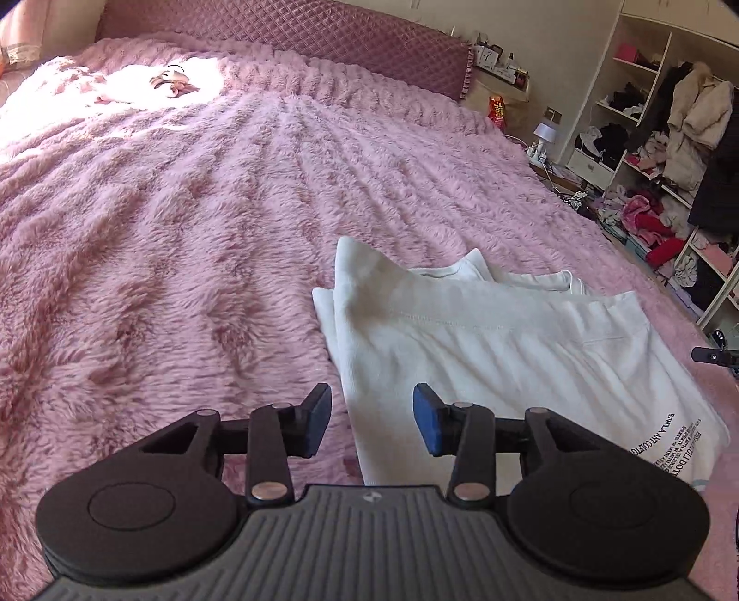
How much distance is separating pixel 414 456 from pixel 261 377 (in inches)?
3.64

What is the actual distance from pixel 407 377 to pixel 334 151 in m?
0.518

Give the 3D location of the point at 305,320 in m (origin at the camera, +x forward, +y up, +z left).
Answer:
(0.221, -0.008, 0.042)

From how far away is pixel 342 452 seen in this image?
16.2 centimetres

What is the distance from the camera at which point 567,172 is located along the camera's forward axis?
55.68 inches

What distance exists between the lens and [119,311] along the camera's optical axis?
0.576 feet

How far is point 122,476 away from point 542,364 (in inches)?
10.99

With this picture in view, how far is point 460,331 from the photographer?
0.865 ft

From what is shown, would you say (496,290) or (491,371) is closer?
(491,371)

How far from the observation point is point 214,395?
0.533 ft

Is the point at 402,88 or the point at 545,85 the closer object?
the point at 402,88

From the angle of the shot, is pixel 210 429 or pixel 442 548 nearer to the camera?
pixel 442 548

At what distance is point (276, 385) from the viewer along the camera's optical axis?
0.592 ft

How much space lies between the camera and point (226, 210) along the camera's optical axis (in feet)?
1.020

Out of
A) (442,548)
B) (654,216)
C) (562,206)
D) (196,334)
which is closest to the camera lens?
(442,548)

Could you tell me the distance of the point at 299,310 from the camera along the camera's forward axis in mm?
226

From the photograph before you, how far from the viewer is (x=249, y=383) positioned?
0.578 ft

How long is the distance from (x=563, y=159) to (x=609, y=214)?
68.7 centimetres

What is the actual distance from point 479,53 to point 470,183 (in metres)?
1.567

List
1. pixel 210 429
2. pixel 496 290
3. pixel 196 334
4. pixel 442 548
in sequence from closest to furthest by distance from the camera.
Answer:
pixel 442 548, pixel 210 429, pixel 196 334, pixel 496 290

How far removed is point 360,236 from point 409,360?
169 mm

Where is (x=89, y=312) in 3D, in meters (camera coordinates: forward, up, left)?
(0.167, -0.003, 0.181)

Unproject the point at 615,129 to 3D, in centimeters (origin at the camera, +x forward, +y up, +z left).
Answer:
(193.6, 141.7, -195.6)
